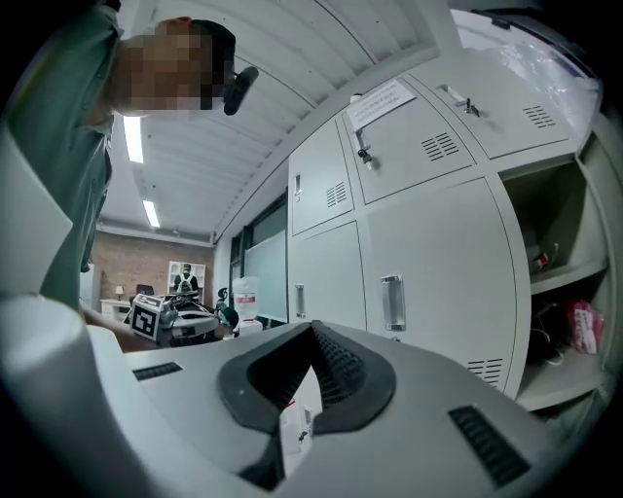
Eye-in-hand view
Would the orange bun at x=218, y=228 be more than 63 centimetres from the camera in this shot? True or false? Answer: The camera can't see the orange bun from here.
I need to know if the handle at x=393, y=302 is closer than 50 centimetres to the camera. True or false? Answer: true
